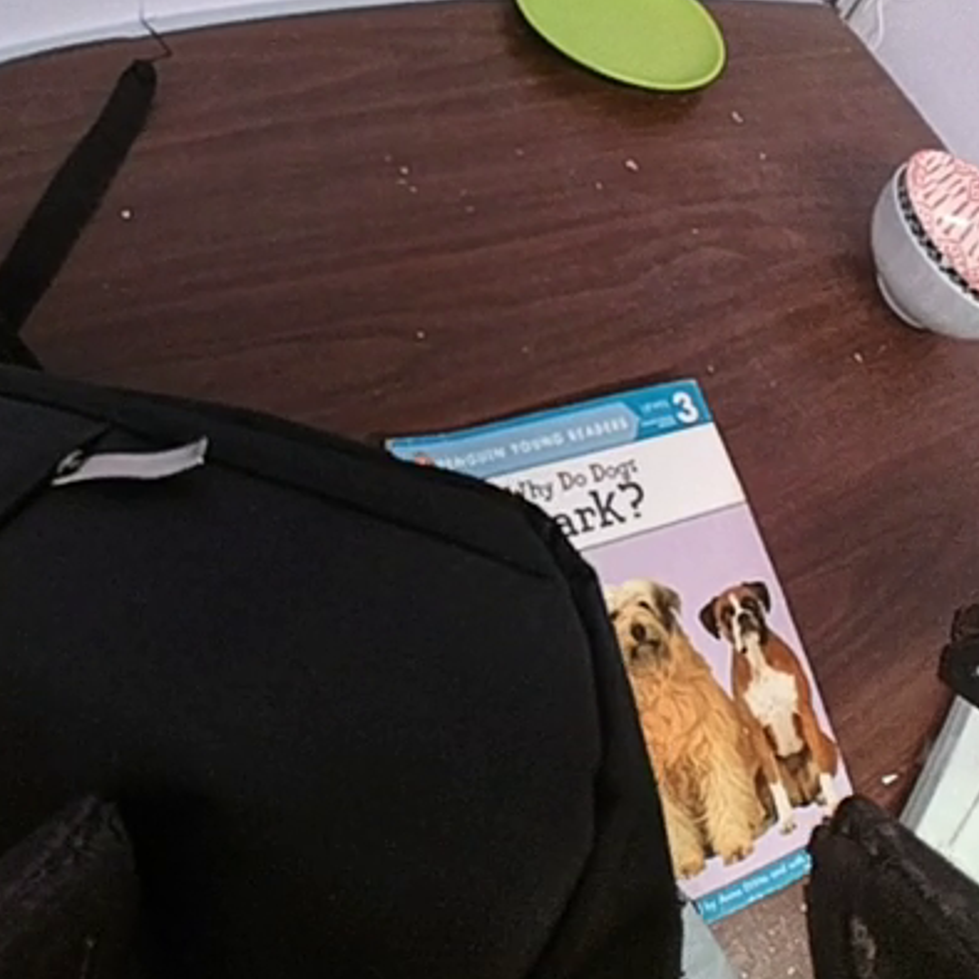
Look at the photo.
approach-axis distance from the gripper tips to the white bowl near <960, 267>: 343 millimeters
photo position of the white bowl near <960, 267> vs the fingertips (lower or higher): higher
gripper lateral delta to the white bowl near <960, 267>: 269 millimeters right
